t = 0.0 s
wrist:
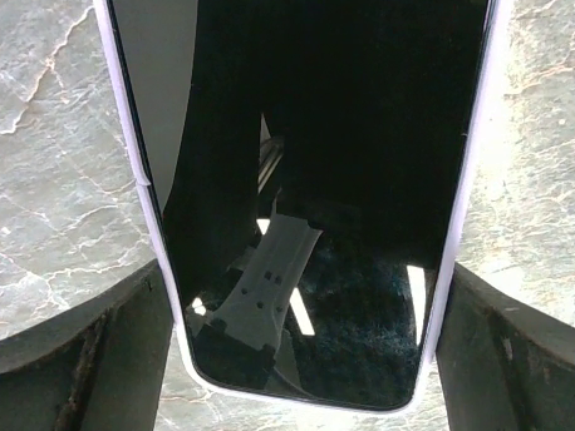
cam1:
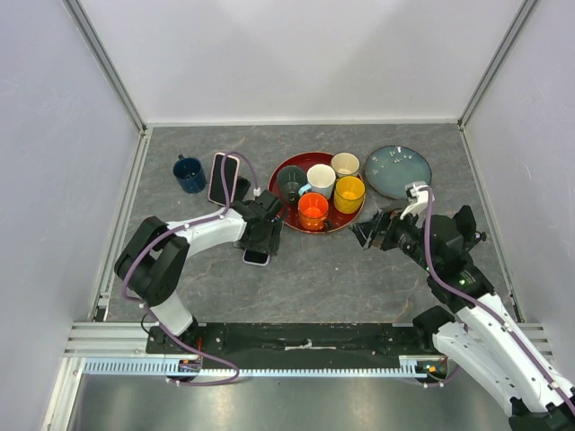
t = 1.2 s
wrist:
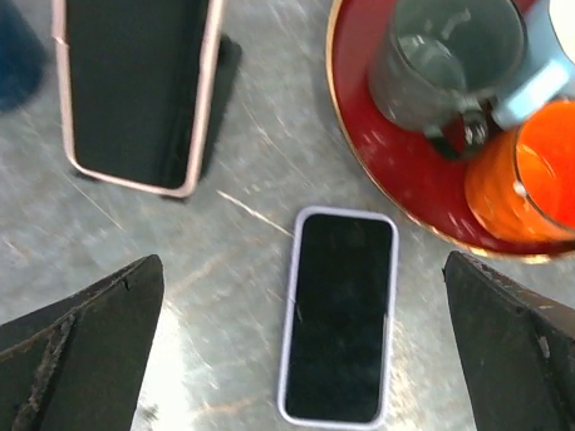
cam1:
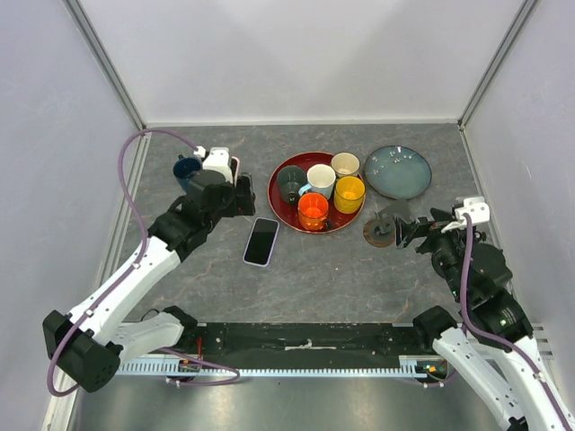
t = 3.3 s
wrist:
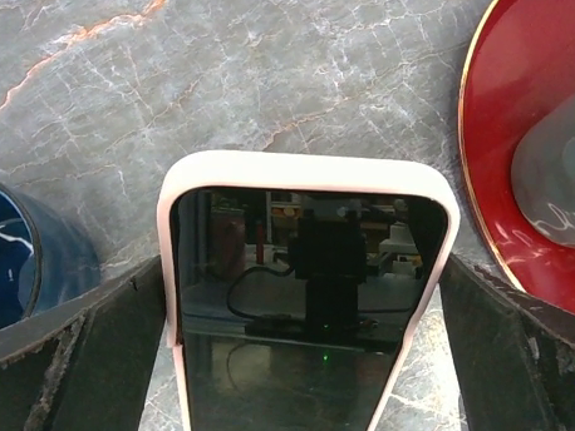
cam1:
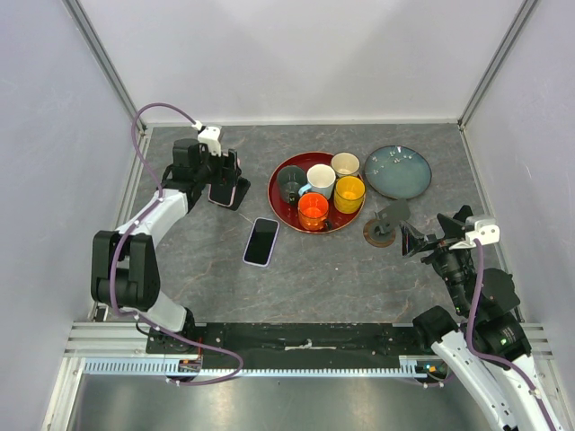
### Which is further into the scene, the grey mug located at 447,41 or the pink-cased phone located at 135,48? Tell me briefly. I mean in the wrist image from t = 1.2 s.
The farther one is the grey mug.

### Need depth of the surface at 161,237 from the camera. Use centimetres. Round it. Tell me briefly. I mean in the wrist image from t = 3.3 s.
12 cm, roughly.

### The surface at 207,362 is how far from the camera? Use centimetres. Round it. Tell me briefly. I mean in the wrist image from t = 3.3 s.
It's roughly 16 cm from the lens.

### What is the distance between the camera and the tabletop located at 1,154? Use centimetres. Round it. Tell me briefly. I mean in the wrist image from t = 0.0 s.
The tabletop located at 1,154 sits about 14 cm away.

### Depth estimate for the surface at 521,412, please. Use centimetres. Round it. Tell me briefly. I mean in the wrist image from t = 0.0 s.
8 cm, roughly.

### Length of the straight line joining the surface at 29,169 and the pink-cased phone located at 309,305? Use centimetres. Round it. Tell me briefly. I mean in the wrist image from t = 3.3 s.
Approximately 22 cm.

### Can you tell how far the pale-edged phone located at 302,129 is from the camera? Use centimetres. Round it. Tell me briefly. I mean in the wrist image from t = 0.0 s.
Estimated at 11 cm.

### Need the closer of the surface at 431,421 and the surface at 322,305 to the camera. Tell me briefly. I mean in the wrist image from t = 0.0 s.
Should be the surface at 322,305.

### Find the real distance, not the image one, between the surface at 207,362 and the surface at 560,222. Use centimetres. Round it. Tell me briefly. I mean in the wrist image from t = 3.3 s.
Around 20 cm, point to point.

